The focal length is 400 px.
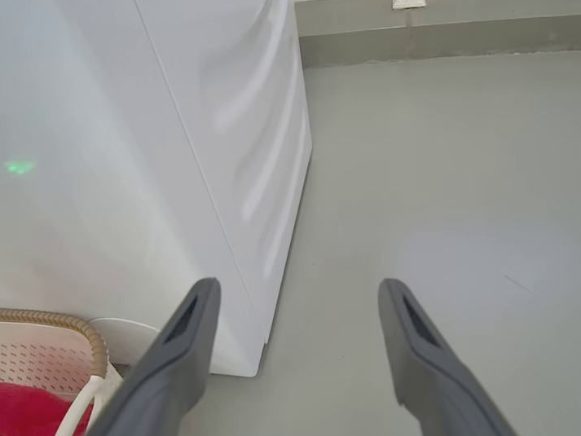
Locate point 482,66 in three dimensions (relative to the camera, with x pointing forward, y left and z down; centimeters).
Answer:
(90.6, -41.6, -32.8)

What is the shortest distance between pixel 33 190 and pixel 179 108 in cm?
10.7

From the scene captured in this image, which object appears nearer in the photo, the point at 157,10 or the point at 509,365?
the point at 157,10

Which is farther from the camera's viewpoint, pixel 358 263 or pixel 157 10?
pixel 358 263

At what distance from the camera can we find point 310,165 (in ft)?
2.416

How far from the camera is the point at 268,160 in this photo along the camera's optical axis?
0.466 metres

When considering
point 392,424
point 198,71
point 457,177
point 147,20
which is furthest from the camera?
point 457,177

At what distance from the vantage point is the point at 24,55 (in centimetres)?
19.0

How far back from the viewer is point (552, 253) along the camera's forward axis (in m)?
0.522

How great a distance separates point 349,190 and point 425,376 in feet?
1.971

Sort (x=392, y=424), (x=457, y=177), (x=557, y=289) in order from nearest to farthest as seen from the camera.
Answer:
(x=392, y=424) → (x=557, y=289) → (x=457, y=177)

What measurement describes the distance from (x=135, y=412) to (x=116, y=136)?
7.11 inches

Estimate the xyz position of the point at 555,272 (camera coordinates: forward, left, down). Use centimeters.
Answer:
(49.8, -33.1, 6.8)

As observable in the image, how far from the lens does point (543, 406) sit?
1.260 feet

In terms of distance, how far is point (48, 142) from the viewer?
22.5 centimetres

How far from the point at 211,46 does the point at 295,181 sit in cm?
31.9

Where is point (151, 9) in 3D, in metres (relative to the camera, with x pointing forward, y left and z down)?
(0.230, 0.077, -0.115)

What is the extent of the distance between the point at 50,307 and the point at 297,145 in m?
0.399

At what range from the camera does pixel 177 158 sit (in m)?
0.260

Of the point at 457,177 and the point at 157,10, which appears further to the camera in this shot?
the point at 457,177

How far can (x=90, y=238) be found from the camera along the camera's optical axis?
0.283 metres

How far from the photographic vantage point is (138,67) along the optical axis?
0.220m

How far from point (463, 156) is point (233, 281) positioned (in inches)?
19.88
